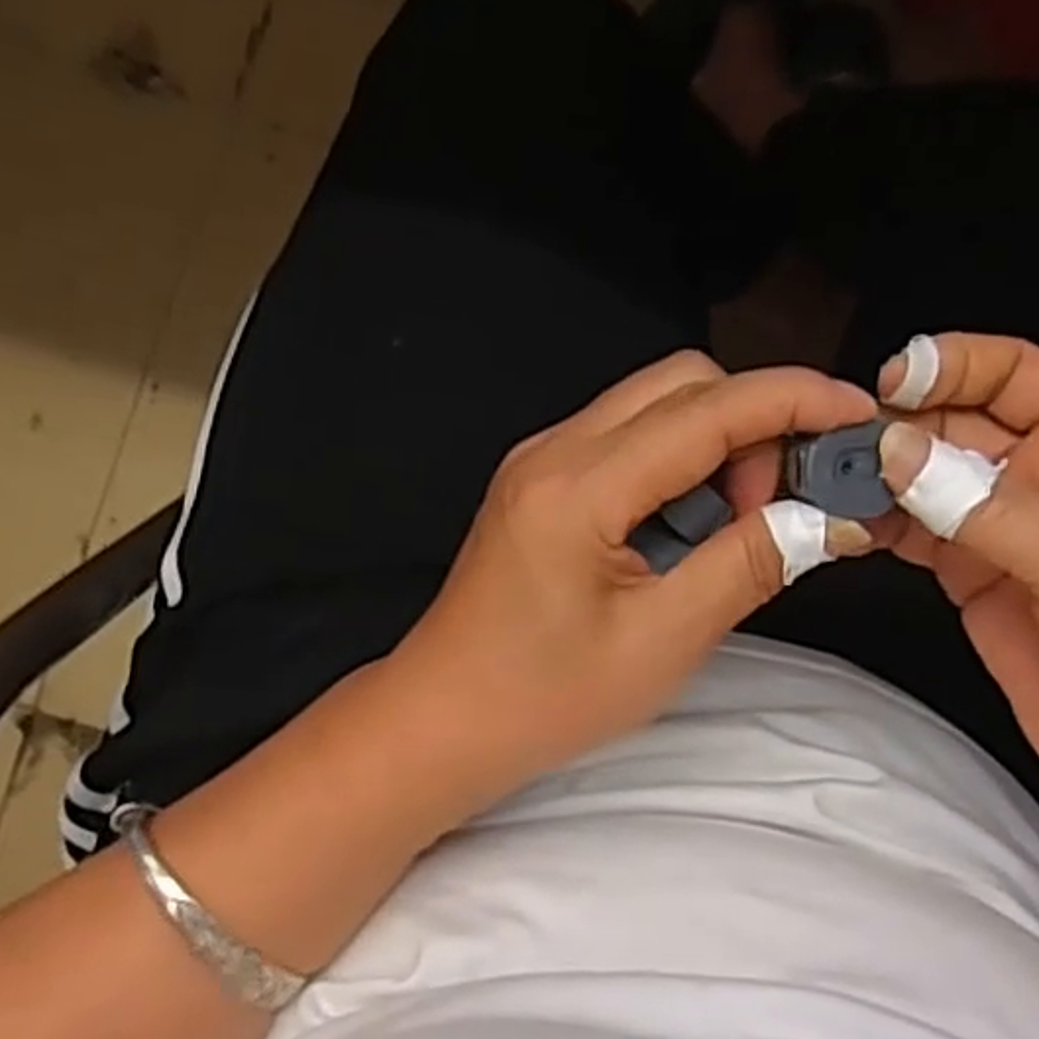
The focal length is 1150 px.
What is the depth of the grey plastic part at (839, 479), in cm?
28.5
